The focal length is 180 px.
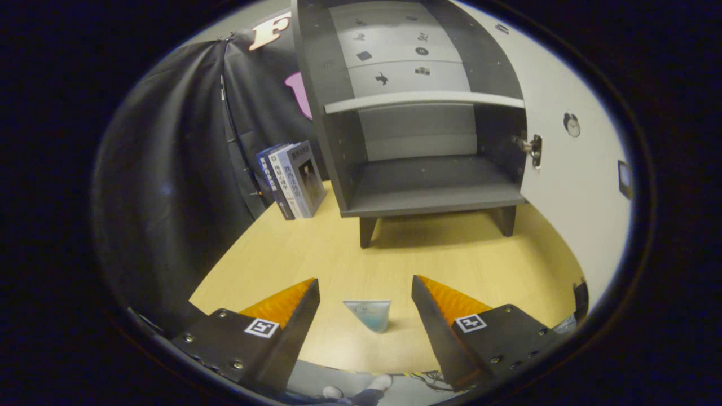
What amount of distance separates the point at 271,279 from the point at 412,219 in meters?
0.403

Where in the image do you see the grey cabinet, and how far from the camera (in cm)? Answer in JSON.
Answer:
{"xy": [417, 186], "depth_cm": 36.3}

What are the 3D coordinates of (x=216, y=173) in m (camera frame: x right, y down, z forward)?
(-0.703, -0.197, 0.647)

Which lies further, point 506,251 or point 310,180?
point 310,180

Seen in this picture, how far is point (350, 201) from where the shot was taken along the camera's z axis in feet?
1.153

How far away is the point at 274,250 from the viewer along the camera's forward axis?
475mm

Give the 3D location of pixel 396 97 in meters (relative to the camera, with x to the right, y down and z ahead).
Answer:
(0.043, -0.183, 0.214)

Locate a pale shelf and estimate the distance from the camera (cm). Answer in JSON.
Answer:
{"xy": [423, 100], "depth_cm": 21.5}

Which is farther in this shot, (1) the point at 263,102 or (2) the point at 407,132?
(1) the point at 263,102

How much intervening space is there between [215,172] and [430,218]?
924 mm

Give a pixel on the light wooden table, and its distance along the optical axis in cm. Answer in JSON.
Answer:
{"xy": [440, 265], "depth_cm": 33.7}

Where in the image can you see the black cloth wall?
(169, 169)

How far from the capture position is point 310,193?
1.934 ft

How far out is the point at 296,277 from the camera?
0.377m

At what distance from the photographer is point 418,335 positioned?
21.7 cm

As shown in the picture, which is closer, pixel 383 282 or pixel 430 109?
pixel 383 282

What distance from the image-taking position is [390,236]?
444 mm

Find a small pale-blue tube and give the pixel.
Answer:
(369, 314)

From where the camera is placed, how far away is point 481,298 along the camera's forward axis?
242mm

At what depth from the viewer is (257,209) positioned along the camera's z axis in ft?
2.876

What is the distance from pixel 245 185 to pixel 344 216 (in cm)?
74.6

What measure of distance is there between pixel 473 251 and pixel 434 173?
220 millimetres
